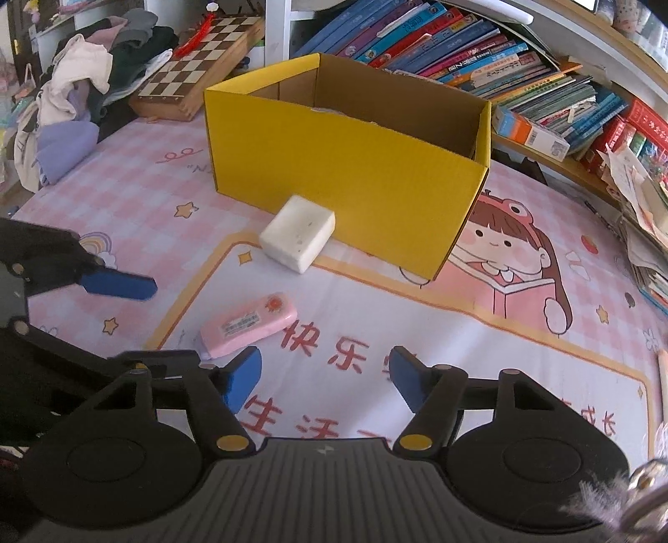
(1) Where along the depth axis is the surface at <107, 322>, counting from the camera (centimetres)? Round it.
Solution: 21 centimetres
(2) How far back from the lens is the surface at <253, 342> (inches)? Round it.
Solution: 8 inches
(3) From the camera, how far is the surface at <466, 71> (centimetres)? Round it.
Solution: 42 centimetres
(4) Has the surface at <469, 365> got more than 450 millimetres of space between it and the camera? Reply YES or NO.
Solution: NO
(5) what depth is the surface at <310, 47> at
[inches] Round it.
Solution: 19 inches
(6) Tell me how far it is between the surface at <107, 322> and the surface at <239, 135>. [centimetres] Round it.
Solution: 19 centimetres
